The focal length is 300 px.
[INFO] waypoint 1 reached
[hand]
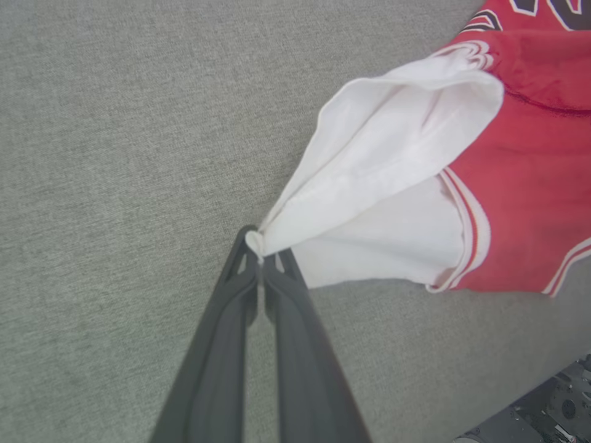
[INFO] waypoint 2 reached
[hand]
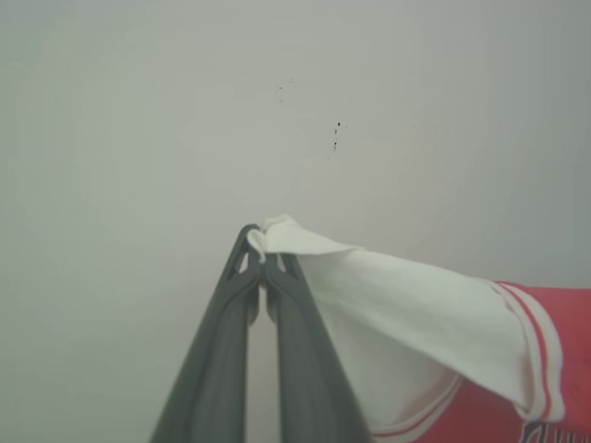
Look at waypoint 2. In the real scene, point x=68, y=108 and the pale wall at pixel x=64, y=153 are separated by 0.05 m, point to point.
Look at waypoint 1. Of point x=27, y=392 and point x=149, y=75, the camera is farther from point x=149, y=75.
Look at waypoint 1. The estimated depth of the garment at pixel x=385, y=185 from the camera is 0.12 m.
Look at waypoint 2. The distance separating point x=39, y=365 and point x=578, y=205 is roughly 0.91 m.
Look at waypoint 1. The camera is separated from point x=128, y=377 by 0.13 m.
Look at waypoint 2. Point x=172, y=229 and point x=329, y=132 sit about 0.24 m from each other.
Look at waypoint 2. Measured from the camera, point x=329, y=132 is 0.40 m away.
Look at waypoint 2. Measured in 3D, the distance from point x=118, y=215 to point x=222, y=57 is 0.23 m.
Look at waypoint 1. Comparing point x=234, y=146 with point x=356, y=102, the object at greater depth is point x=234, y=146.
